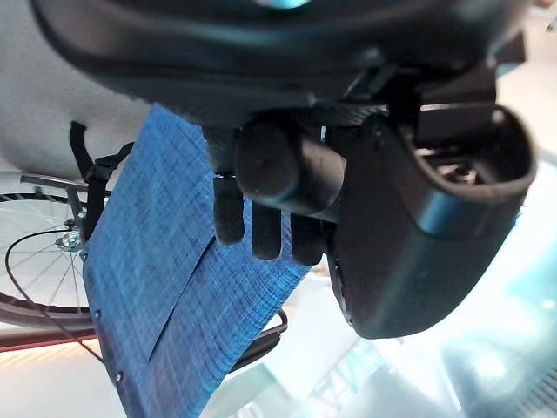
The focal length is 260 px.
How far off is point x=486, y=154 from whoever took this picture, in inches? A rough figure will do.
About 2 inches from the camera.
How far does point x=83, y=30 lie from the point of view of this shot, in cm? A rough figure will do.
Estimated at 4 centimeters.
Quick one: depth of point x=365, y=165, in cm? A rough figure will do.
The depth is 6 centimeters.
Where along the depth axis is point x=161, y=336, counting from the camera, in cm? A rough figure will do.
It's 29 centimeters away.
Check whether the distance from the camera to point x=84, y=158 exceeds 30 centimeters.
Yes
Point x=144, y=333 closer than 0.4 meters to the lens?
Yes
